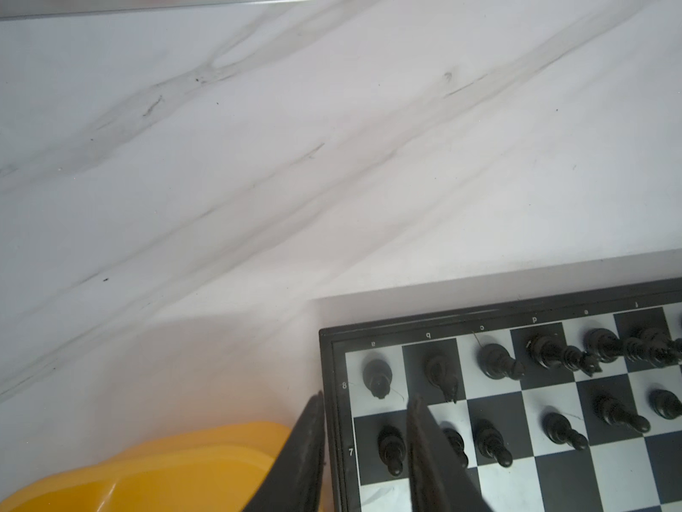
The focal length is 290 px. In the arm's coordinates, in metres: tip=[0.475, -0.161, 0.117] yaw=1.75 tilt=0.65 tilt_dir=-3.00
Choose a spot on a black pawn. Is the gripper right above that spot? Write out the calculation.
Black pawn: at (391, 447)
Spot straight below the gripper: (360, 364)
Gap right in the image ≈ 0.018 m
Gap up in the image ≈ -0.042 m
Image right, in the arm's axes = (cos(yaw), sin(yaw)) = (cos(1.75), sin(1.75)) = (-0.178, 0.984)
Image up, in the arm's axes = (-sin(yaw), cos(yaw)) = (-0.984, -0.178)
Move = gap right * image right + gap up * image up = 0.018 * (-0.178, 0.984) + (-0.042) * (-0.984, -0.178) = (0.038, 0.025) m
Target = tip + move = (0.475, -0.161) + (0.038, 0.025) = (0.513, -0.136) m
Distance to move = sqrt(0.038^2 + 0.025^2) = 0.045 m
Lined up (within 0.02 m)? 0.045 >= 0.02, so no
